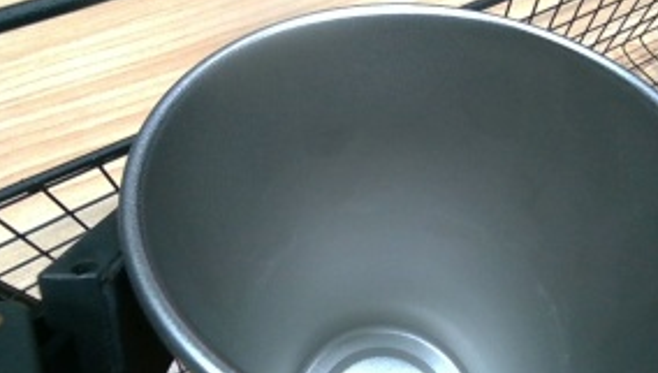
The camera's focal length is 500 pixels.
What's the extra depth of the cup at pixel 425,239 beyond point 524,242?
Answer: ~25 mm.
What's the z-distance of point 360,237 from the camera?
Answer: ~130 mm.
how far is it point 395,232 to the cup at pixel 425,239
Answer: ~8 mm.
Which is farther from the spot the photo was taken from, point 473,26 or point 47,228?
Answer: Point 47,228.
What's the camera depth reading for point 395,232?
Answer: ~129 mm.
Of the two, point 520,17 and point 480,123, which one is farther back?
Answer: Point 520,17.
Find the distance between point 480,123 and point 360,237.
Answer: ~46 mm.
